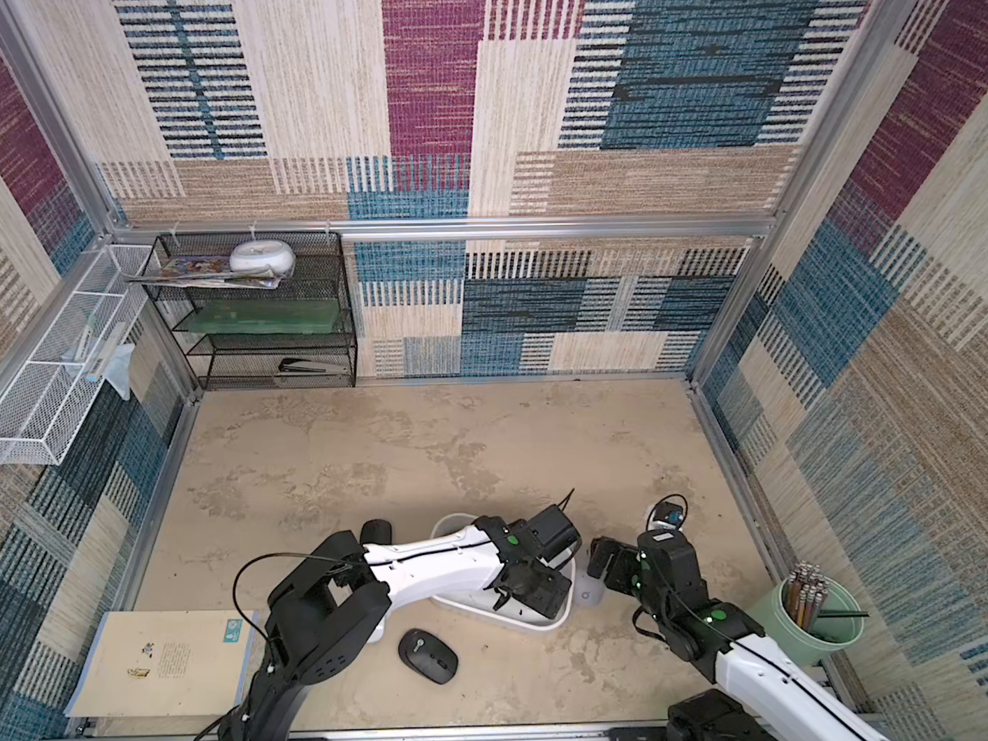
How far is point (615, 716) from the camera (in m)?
0.795
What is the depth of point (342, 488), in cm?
104.8
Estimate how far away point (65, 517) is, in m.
0.838
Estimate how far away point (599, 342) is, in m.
1.204
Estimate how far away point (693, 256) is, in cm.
103.3
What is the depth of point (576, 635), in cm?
87.0
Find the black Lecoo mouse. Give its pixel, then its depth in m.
(422, 652), 0.828 m
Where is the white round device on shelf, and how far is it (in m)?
(275, 259), 0.899 m
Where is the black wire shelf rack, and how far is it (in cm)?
(242, 312), 99.8 cm
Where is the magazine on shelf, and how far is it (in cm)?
(205, 270), 93.5 cm
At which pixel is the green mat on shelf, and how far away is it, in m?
(230, 317), 0.998 m
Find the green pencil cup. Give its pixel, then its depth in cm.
(789, 605), 74.9 cm
